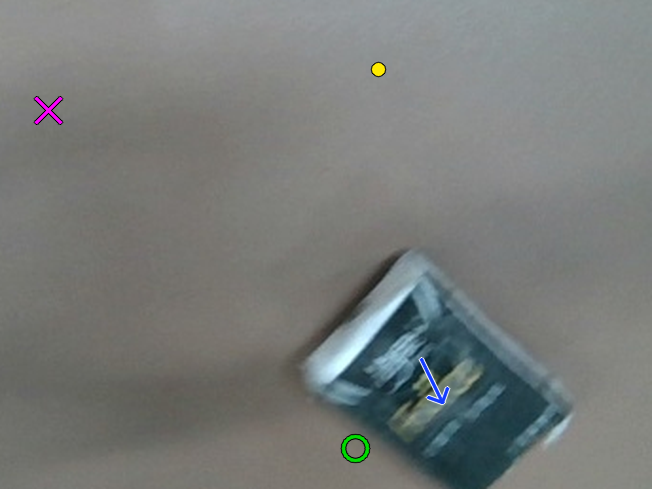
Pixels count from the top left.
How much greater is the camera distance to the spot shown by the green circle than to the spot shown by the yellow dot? about 43mm
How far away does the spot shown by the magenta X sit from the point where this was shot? about 227mm
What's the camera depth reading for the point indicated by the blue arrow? about 260mm
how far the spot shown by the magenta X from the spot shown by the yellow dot about 106mm
